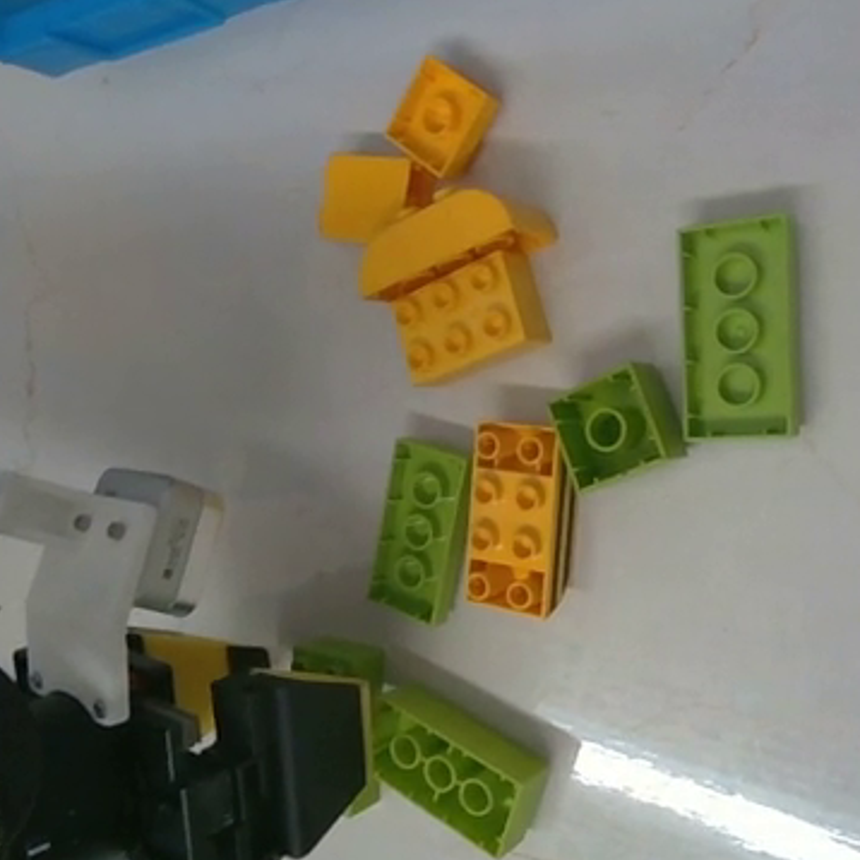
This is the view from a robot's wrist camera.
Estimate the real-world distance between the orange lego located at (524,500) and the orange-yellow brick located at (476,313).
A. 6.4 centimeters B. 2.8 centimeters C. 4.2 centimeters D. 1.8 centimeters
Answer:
A
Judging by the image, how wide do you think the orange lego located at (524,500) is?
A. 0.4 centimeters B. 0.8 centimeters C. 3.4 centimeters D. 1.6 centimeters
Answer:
C
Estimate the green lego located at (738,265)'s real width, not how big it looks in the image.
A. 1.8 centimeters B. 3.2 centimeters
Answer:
B
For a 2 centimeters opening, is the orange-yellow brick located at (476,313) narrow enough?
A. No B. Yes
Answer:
A
